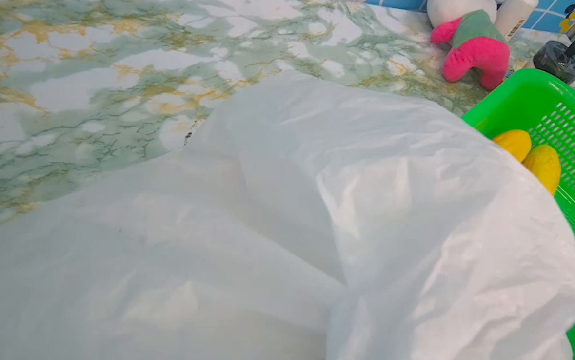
Which has more distance from the camera: the spot at pixel (289, 54) or the spot at pixel (475, 279)?
the spot at pixel (289, 54)
What depth does the camera see the spot at pixel (415, 320) at? Measure in millimeters.
62 mm
Which of the spot at pixel (401, 82) and the spot at pixel (100, 119) is at the greater distance from the camera?
the spot at pixel (401, 82)
How distant is the spot at pixel (401, 82) from the spot at pixel (415, 320)? Measure in millimeters.
456 mm
Estimate how far the spot at pixel (100, 119) lies from the spot at pixel (46, 26) in the physical scene. Measure in millimeters.
128 mm
Guess how far the spot at pixel (381, 27) is from the lens. Measure in millimeters.
515 mm
I'd like the distance from the camera to the spot at pixel (46, 26). Measure in millimeters.
403 mm
